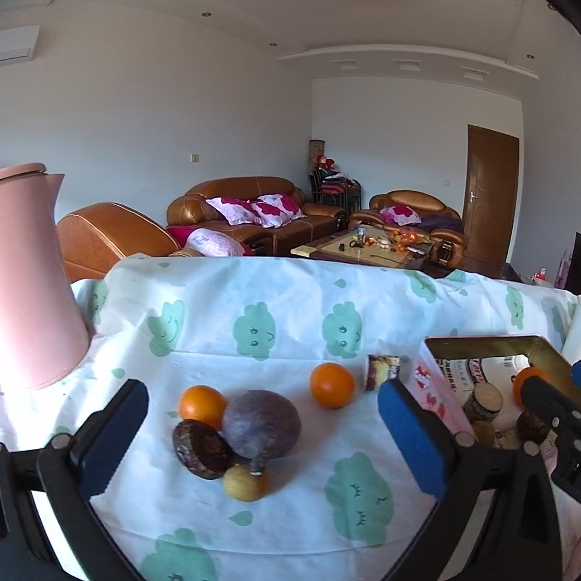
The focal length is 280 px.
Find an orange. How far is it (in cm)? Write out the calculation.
Location: (332, 381)
Edges: (316, 400), (347, 370)
Size in the image = sqrt((347 - 316)**2 + (400 - 370)**2) = 43 px
True size ~ 3.4 cm
Distance from the camera = focal length * true size / size in the image = 280 * 3.4 / 43 = 22.1 cm
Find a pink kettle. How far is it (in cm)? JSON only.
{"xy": [27, 324], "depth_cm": 19.4}
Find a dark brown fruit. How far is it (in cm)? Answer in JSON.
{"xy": [203, 451], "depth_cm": 14.7}
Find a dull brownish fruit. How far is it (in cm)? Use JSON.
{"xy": [243, 486], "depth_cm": 13.1}
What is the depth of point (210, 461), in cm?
14.5
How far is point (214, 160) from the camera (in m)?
2.752
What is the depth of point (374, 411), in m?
0.204
